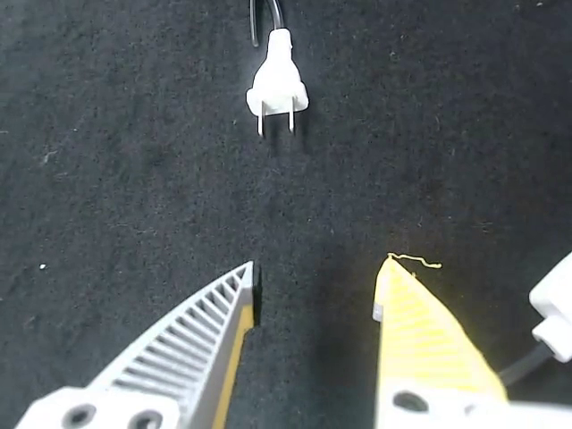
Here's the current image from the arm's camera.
### What is the distance between the camera and pixel 566,354?
A. 18.8 centimetres
B. 7.8 centimetres
C. 12.1 centimetres
C.

### Pixel 244,50 or pixel 557,119, which one's closer?
A. pixel 244,50
B. pixel 557,119
B.

### How far off is pixel 346,21 from whoever took this picture?
A. 30.9 centimetres
B. 17.7 centimetres
C. 94.6 centimetres
D. 54.1 centimetres
B.

### Is pixel 250,135 nearer to the camera than pixel 478,216, or the other way round?
A. pixel 478,216
B. pixel 250,135
A.

### Give the depth of pixel 152,264 relative to the camera.
A. 16.4 centimetres
B. 26.2 centimetres
A.

### Give the 3D distance separating pixel 152,264 and pixel 566,354.
A. 8.8 centimetres
B. 14.5 centimetres
C. 5.4 centimetres
B.

